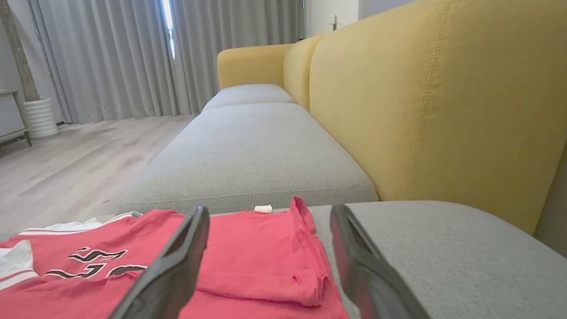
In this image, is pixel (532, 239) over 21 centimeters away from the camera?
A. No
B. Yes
B.
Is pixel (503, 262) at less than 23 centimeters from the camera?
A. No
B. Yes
A.
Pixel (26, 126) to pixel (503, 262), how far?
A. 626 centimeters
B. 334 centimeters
B.
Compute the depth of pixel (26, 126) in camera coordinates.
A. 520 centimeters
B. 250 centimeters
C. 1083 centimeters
B.
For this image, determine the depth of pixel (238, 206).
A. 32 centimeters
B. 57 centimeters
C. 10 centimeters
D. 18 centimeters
B.
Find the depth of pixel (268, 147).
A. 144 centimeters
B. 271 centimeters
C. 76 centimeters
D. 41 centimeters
C.
